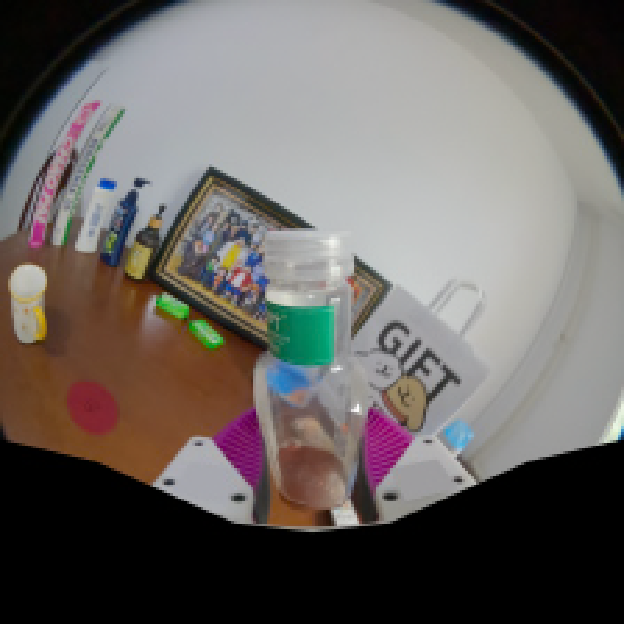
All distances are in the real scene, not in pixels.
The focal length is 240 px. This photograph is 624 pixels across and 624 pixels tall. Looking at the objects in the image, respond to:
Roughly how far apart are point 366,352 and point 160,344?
449mm

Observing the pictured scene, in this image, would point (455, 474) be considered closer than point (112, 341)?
Yes

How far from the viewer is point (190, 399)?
1.154 feet

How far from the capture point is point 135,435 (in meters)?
0.220

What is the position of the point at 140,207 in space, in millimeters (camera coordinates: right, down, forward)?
(-533, -318, 554)

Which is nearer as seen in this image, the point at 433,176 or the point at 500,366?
the point at 433,176

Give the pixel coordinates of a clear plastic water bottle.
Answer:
(310, 377)

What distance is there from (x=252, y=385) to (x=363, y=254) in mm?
479

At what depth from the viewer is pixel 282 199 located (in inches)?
24.44

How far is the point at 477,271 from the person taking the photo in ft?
2.506

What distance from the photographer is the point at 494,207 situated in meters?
0.685

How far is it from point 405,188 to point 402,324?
437 mm

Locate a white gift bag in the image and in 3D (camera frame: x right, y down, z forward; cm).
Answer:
[427, 355], at (23.5, 9.2, 45.7)

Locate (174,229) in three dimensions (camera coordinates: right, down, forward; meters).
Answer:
(-0.361, -0.209, 0.530)

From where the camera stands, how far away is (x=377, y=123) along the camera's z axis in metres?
0.563

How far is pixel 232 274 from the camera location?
0.597m

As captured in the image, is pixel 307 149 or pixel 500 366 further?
pixel 500 366

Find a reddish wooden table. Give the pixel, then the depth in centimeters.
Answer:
[126,357], 31.6 centimeters

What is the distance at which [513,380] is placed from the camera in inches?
35.19

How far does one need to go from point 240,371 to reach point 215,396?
0.115 metres
